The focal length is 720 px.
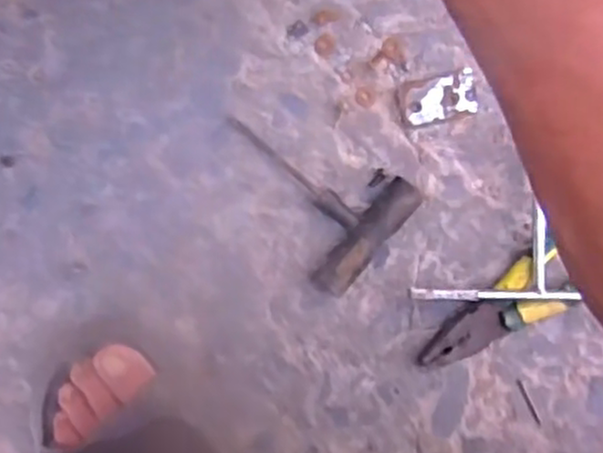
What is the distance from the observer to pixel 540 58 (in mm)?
251

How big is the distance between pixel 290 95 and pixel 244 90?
3.3 centimetres

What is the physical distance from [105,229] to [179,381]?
12.4 centimetres

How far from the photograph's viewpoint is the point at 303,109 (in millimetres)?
523

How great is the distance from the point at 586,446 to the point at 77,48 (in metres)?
0.480

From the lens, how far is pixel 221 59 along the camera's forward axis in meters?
0.511

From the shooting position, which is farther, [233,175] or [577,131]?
[233,175]

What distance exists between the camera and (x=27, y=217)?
0.512 metres

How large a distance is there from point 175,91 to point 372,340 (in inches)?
9.15

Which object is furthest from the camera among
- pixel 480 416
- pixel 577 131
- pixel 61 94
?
pixel 480 416

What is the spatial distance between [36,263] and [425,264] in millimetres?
285

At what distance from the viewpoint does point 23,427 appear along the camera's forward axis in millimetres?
522

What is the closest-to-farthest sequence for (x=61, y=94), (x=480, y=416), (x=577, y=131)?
(x=577, y=131) → (x=61, y=94) → (x=480, y=416)

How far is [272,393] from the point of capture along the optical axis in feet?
1.755

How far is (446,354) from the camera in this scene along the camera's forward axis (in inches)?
20.89

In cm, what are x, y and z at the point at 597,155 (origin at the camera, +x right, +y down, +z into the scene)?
(9.9, -2.4, 24.8)

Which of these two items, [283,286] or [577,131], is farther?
[283,286]

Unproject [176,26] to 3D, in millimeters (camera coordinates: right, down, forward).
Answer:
(-89, -141, 510)

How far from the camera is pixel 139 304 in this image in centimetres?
52.5

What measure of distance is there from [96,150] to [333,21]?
19.3 centimetres

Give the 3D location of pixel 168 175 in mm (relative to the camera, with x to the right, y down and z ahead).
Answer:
(-97, -37, 522)

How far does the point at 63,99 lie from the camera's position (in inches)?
19.93
